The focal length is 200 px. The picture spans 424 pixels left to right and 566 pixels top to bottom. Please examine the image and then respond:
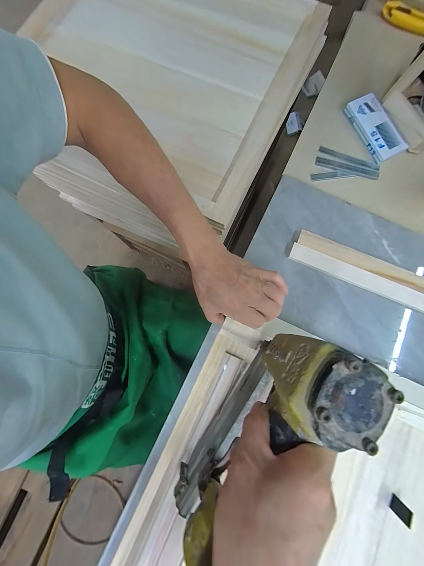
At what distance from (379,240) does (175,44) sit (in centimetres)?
48.9

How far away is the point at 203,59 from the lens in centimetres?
35.6

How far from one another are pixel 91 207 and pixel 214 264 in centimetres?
47.0

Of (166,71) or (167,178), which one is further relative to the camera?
(166,71)

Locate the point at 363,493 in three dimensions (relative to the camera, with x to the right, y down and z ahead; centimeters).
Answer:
(20.4, 28.4, 27.5)

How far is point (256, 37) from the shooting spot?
0.36m

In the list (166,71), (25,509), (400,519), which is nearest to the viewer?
(400,519)

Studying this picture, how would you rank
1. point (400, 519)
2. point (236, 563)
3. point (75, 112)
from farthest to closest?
point (400, 519) → point (75, 112) → point (236, 563)

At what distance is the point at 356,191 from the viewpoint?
37.1cm

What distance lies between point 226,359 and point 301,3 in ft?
2.05

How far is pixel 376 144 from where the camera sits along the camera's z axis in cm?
36.6

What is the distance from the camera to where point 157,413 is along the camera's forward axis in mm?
387

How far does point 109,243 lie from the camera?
40.19 inches

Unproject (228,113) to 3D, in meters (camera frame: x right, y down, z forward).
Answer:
(0.027, -0.277, 0.332)

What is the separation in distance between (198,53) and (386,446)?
2.238ft

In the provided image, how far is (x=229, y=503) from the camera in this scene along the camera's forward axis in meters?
0.12

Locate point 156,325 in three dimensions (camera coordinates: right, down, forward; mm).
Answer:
(-102, 79, 375)

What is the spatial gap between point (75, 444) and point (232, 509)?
307 millimetres

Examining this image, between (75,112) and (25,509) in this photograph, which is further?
(25,509)

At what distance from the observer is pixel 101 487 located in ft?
2.79

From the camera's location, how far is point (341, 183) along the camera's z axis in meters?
0.37

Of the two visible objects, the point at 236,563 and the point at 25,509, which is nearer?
the point at 236,563

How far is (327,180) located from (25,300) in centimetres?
46.9
